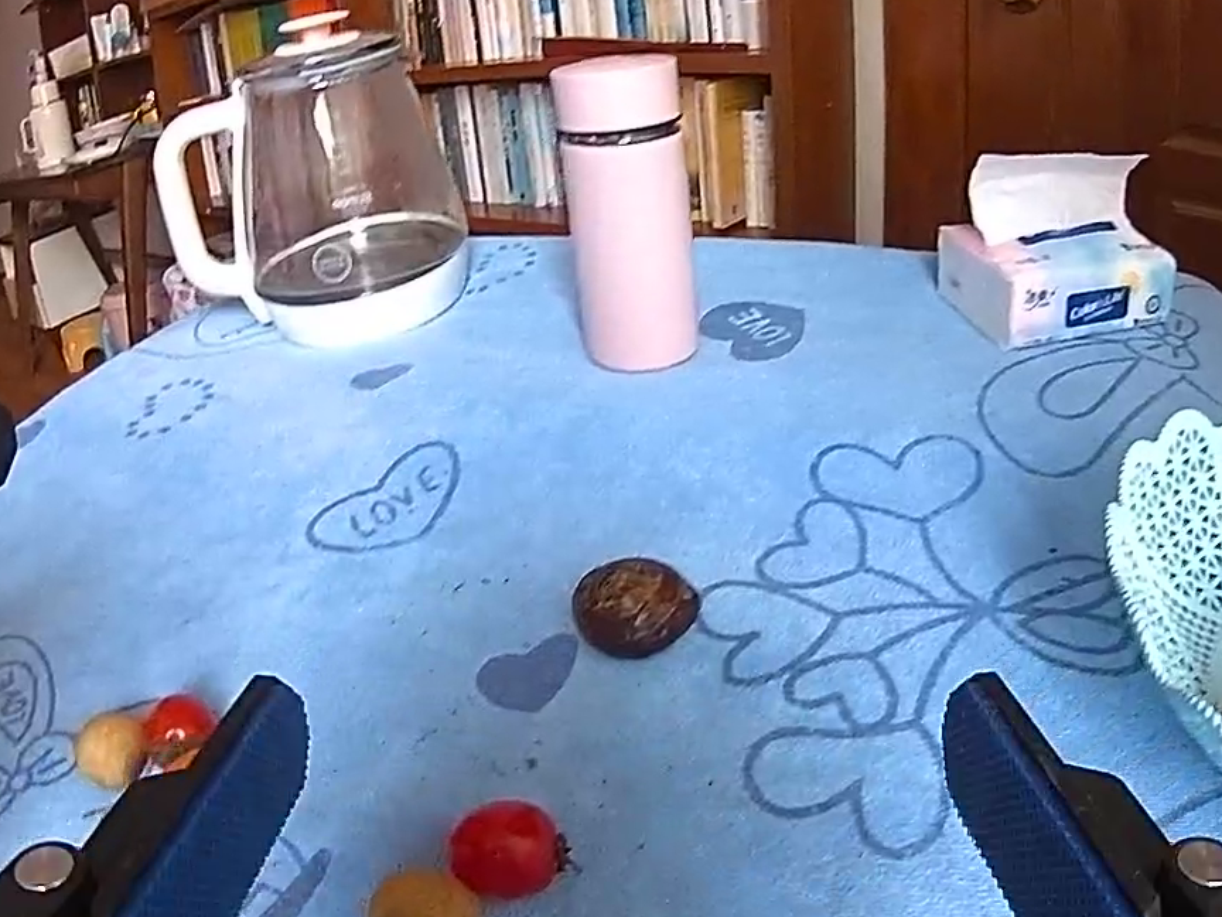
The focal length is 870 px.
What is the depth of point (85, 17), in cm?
208.8
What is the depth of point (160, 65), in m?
1.762
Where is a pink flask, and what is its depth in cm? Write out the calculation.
Location: (627, 218)
Edges: (567, 221), (689, 207)
Size in the image = sqrt((689 - 567)^2 + (221 - 207)^2) = 123 px
Real size ≈ 6.3 cm
Depth = focal length * real size / size in the image = 870 * 6.3 / 123 = 44.6 cm
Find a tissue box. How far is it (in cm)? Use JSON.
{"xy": [1051, 282], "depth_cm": 43.1}
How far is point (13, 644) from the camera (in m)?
0.299
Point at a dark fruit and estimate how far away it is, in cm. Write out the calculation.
Location: (634, 607)
Edges: (591, 647), (672, 566)
Size in the image = sqrt((672 - 591)^2 + (647 - 566)^2) = 115 px
Real size ≈ 3.8 cm
Depth = focal length * real size / size in the image = 870 * 3.8 / 115 = 28.7 cm
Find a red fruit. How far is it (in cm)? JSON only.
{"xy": [507, 848], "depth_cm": 20.1}
